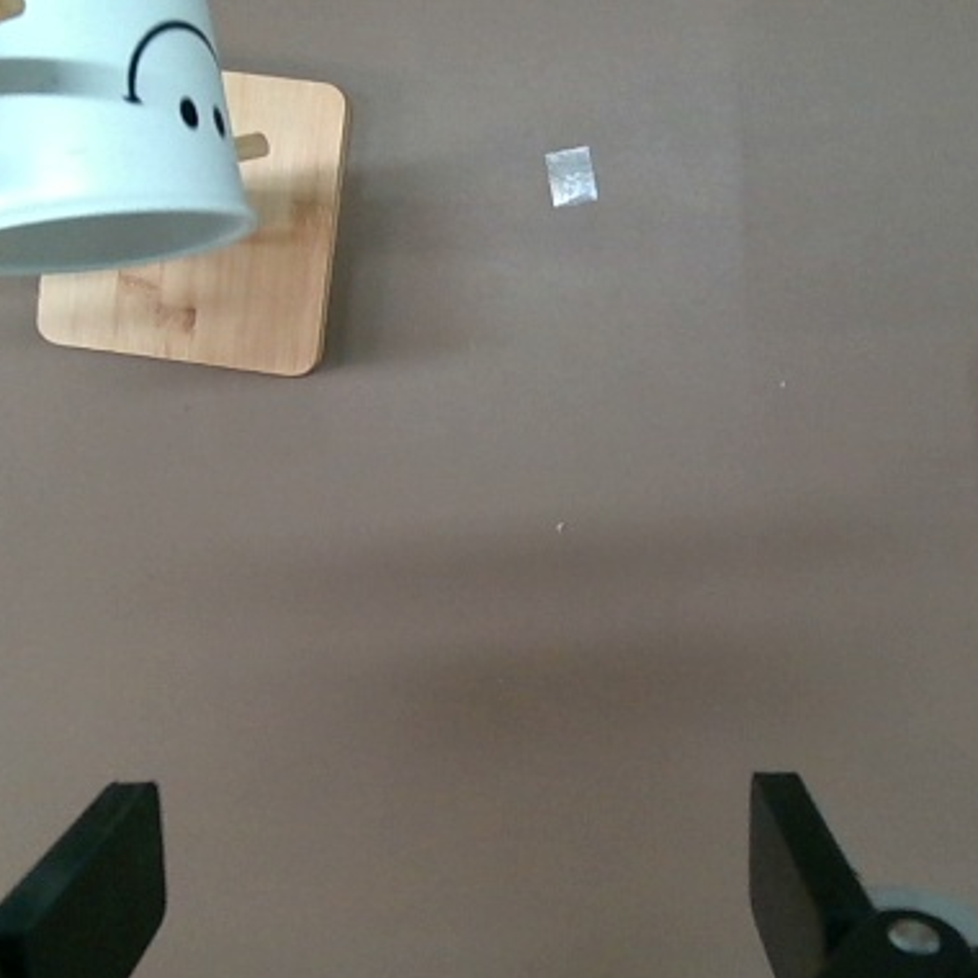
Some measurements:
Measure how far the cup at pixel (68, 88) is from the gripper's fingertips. 20.6 cm
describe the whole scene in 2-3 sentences A plain brown-grey surface fills most of the view, with a small shiny silver square near the top and a few tiny specks. At the upper left, a pale cup with a simple face drawn on it, upside down in this view, is in front of a light wooden board with rounded corners. Two dark gripper fingers reach in from the bottom corners, with the space between them empty.
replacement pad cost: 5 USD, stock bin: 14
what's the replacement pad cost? 5 USD
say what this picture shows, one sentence A wrist or gripper camera view of a brown-grey surface with a pale cup, a wooden board and a small silvery square on it, and two dark gripper fingers at the bottom.
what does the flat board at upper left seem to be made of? It looks like light-coloured wood, possibly bamboo.
